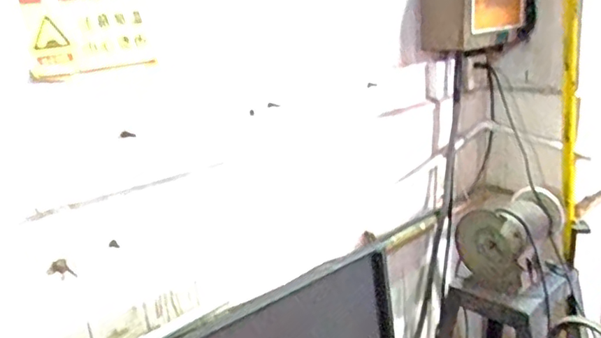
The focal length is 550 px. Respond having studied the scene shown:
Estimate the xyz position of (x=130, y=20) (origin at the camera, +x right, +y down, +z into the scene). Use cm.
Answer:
(-26.9, -23.4, 86.7)

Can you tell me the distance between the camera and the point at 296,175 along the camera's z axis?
118.3cm

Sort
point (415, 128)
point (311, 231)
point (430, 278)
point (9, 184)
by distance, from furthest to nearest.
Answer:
point (430, 278), point (415, 128), point (311, 231), point (9, 184)

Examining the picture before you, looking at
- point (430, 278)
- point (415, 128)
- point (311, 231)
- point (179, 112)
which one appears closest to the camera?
point (179, 112)

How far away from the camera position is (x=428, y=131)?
1.412 m

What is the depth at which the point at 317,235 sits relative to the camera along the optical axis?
125.2cm

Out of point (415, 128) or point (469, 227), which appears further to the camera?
point (415, 128)

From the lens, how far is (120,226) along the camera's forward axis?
0.918 meters

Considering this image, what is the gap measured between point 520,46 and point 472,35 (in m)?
0.202

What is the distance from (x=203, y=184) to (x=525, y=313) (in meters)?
0.777

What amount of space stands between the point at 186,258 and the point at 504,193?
39.53 inches

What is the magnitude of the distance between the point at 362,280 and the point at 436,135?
633mm

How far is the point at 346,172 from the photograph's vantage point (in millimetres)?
1297

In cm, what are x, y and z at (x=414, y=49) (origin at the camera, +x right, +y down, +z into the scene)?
(28.0, -29.6, 135.5)

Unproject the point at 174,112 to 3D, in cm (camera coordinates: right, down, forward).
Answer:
(-22.4, -10.1, 97.4)

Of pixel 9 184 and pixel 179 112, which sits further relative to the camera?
pixel 179 112

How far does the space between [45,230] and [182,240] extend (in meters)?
0.245

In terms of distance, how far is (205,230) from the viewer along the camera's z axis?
104.8cm

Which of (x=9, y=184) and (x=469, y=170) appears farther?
(x=469, y=170)

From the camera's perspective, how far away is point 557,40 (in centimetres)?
125.1

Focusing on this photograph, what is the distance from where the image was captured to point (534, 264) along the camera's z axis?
1.292 m

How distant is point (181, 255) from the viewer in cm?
101.0

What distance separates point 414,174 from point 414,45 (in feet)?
1.079
